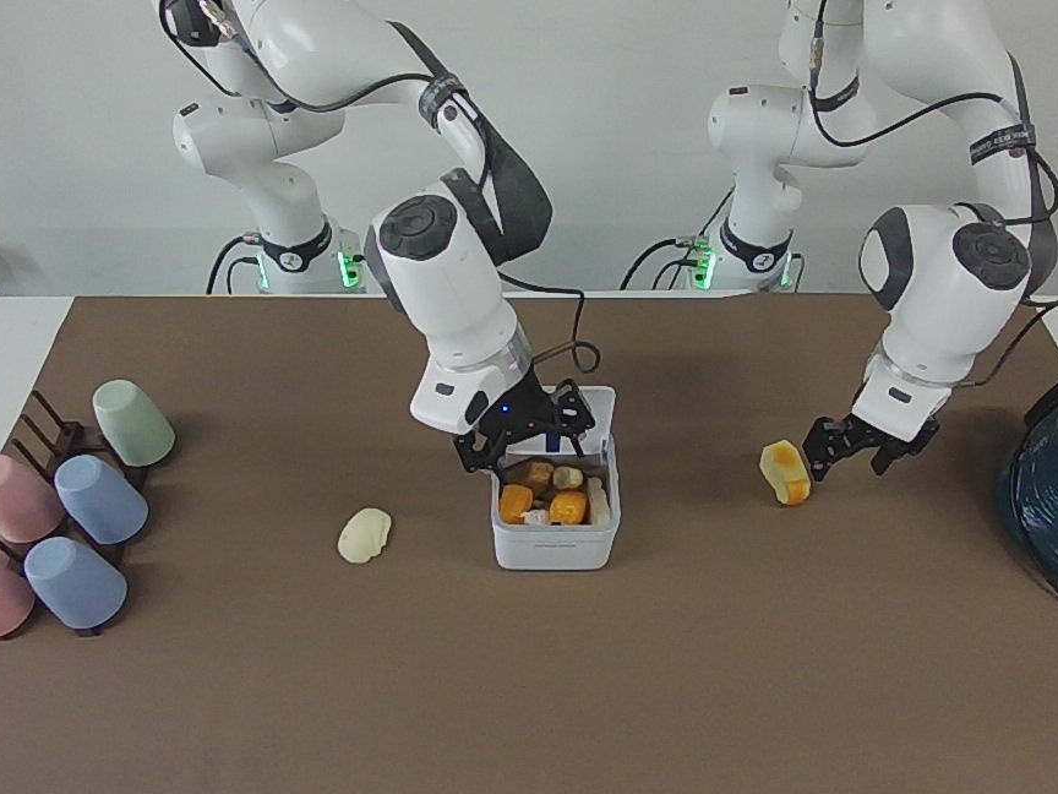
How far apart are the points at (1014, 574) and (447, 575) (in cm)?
72.9
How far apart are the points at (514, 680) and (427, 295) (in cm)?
47.3
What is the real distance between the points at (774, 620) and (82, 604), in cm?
80.8
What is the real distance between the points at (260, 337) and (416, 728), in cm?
66.3
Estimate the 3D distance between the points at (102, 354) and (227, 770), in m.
0.680
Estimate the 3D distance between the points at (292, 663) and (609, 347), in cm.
64.6
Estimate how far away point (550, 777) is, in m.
0.810
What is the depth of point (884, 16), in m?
0.747
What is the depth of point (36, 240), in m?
1.879
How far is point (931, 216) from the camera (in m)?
0.712
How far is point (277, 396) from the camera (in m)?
1.109
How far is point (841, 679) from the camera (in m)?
0.879
